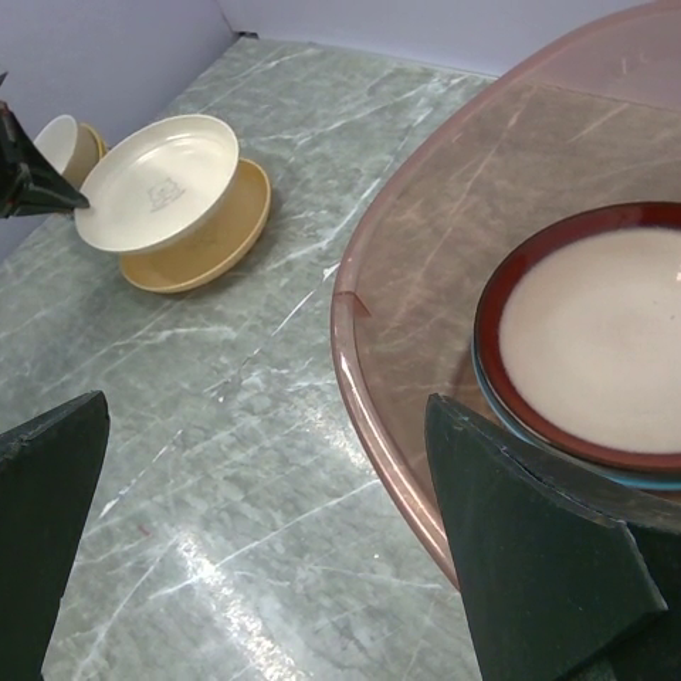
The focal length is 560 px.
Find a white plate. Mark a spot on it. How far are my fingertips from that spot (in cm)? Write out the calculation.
Where the fingertips would meet: at (263, 407), depth ≈ 14.9 cm
White plate: at (163, 180), depth ≈ 62.6 cm
Forward = object depth - fingertip depth = 62.6 - 14.9 = 47.7 cm
Right of the fingertips ≈ -12.9 cm
Down from the fingertips ≈ -19.5 cm
Total distance = √(forward² + right² + down²) = √(47.7² + (-12.9)² + (-19.5)²) = 53.1 cm
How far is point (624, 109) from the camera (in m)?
0.364
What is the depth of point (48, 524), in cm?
11.3
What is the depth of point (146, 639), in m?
0.419
